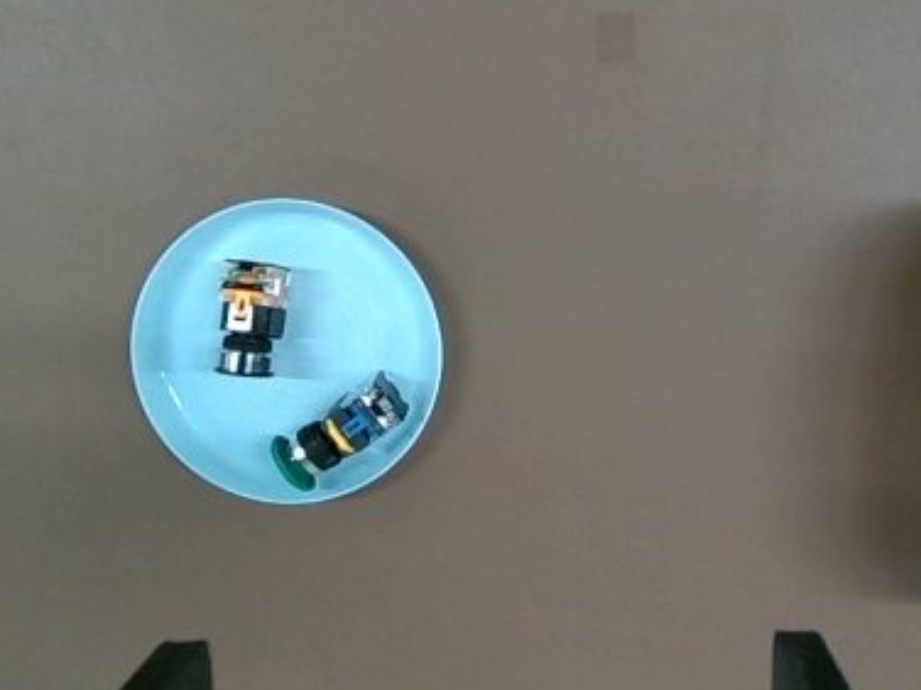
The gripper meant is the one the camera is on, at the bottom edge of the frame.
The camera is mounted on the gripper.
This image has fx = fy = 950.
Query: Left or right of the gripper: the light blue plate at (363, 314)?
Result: left
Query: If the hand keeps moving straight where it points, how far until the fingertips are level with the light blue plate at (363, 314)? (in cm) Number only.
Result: 41.9
